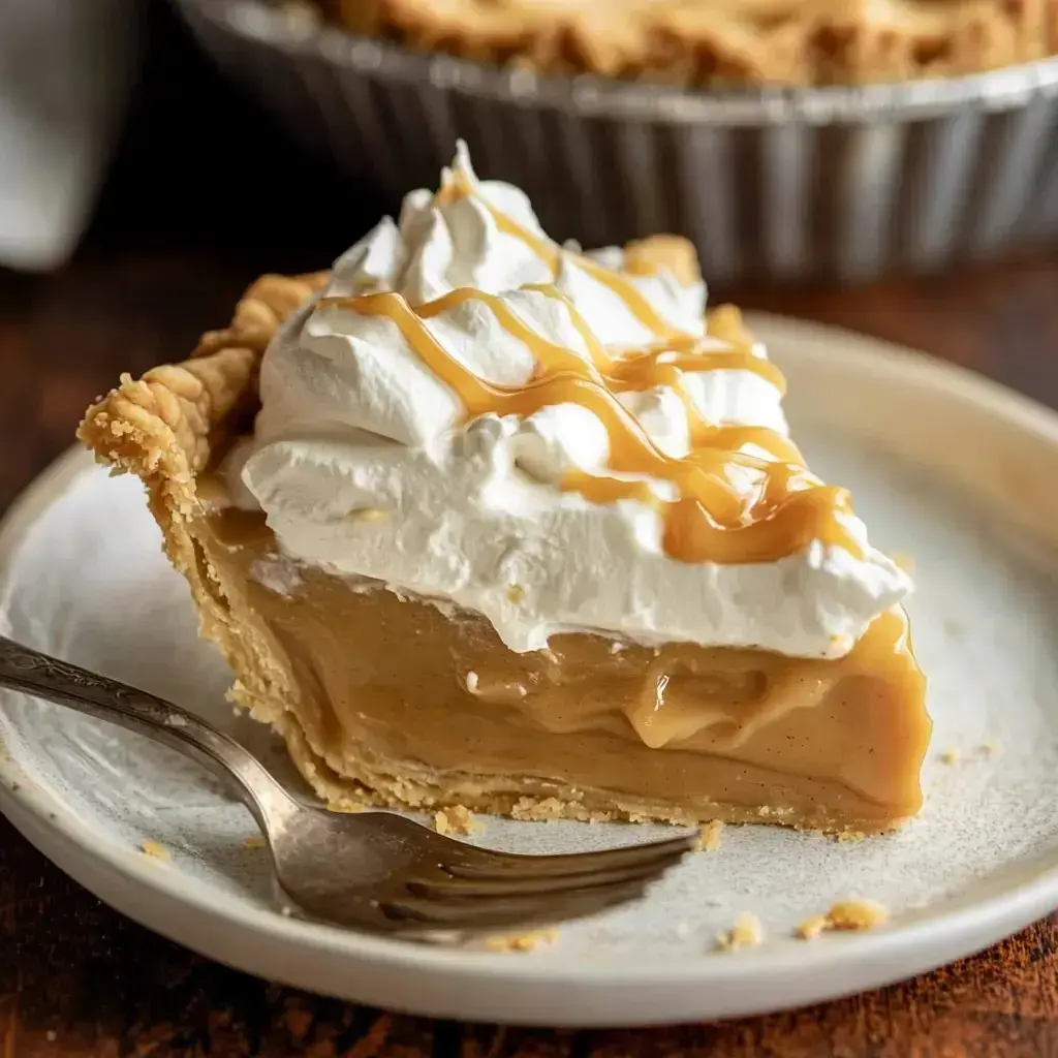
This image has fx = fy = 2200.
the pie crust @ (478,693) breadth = 10 centimetres.
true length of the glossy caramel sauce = 9 centimetres.
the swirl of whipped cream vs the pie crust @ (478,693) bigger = The pie crust.
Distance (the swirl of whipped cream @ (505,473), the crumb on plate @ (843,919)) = 8 centimetres.
